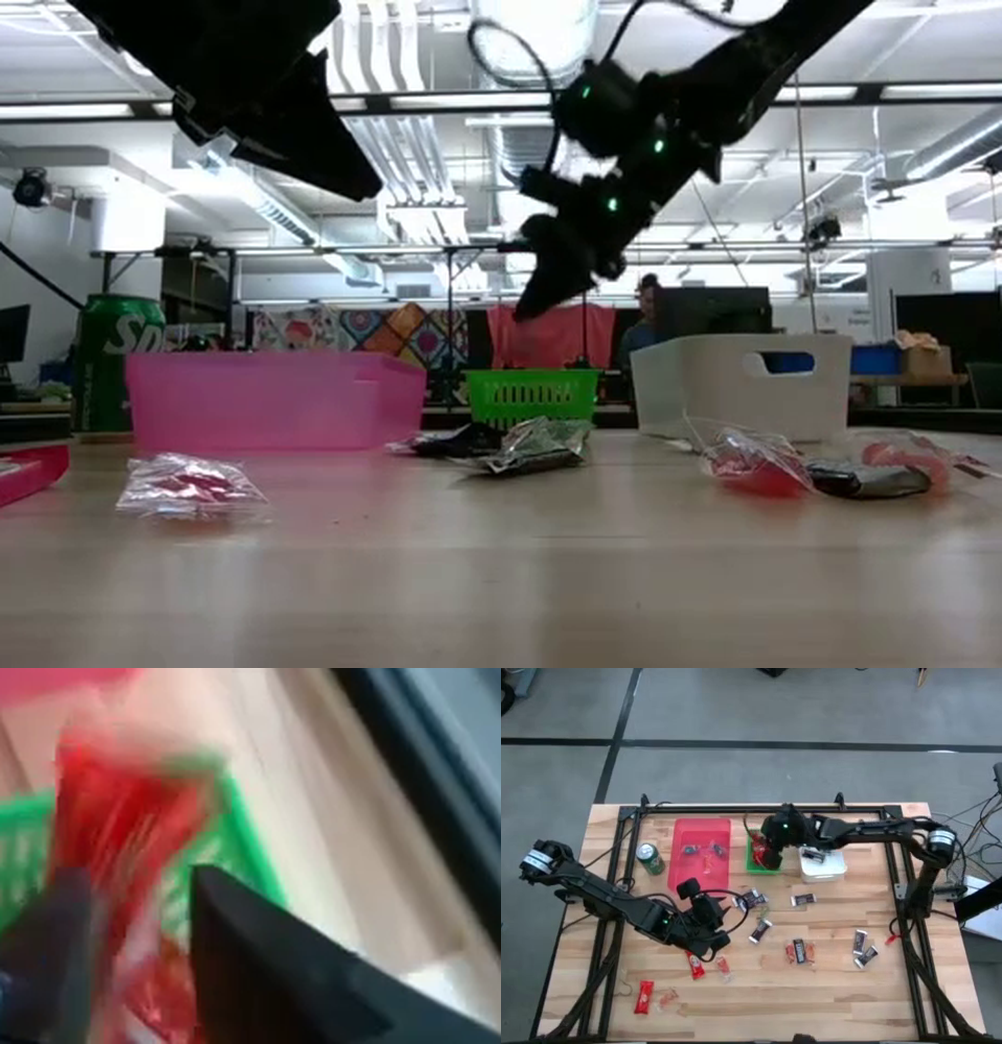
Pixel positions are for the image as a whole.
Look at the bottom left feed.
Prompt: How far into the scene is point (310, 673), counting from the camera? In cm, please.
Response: Looks like 29.5 cm.

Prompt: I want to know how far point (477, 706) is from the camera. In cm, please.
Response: The camera is 156.9 cm from point (477, 706).

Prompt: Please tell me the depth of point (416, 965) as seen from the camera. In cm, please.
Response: About 26.0 cm.

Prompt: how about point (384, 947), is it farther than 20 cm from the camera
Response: Yes

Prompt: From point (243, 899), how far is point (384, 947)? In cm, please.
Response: It comes to 17.0 cm.

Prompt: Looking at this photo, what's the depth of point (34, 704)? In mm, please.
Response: 243 mm.

